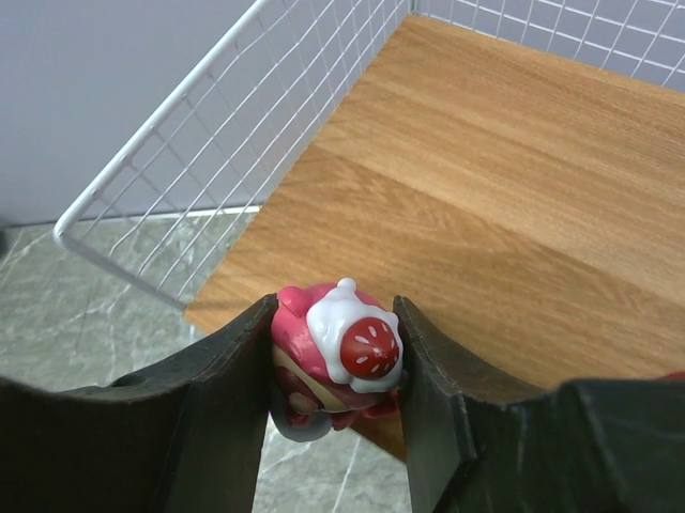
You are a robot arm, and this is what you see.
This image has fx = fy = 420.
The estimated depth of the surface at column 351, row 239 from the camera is 16.9 cm.
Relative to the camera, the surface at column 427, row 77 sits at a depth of 19.8 cm.
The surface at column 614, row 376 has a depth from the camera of 13.9 cm.
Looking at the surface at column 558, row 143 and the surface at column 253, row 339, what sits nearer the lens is the surface at column 253, row 339.
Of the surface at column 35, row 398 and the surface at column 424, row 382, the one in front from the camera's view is the surface at column 35, row 398.
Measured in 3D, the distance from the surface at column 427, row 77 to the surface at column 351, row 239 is 9.1 cm.
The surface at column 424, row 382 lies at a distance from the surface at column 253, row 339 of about 4.6 cm.
